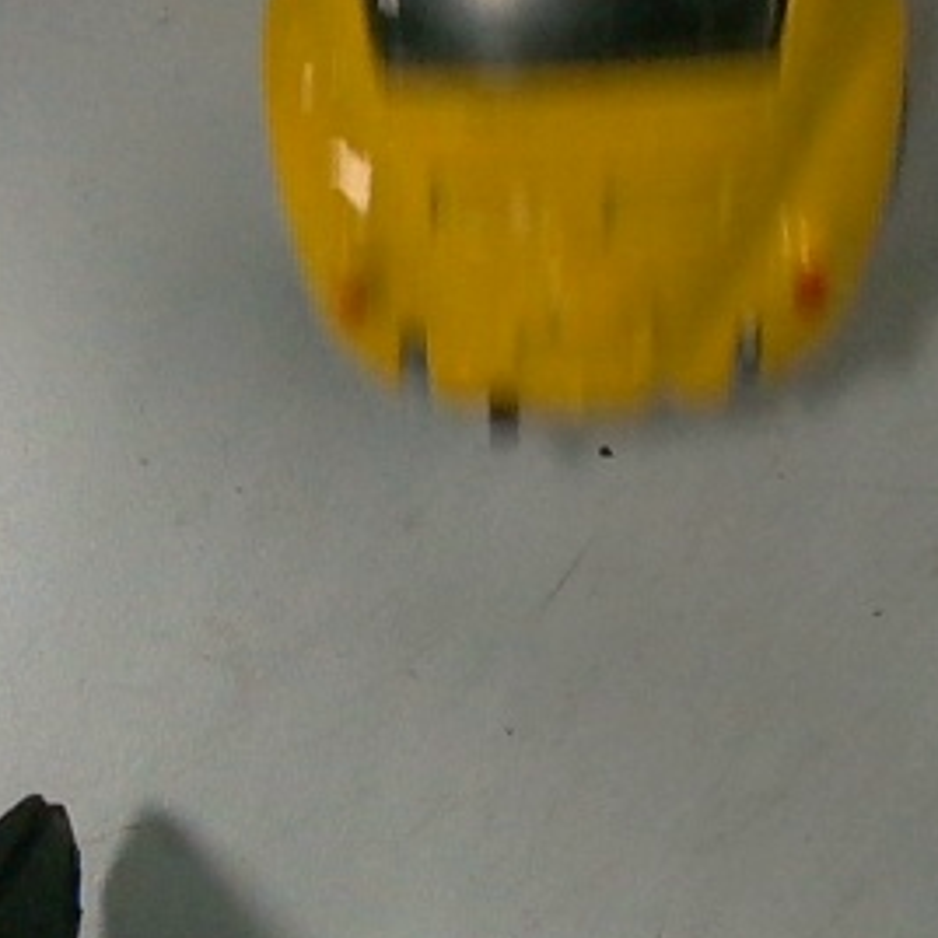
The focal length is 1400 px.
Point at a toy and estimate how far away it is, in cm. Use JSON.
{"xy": [586, 29], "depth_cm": 8.7}
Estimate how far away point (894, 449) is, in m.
0.115
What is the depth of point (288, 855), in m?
0.111
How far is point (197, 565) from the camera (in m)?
0.113
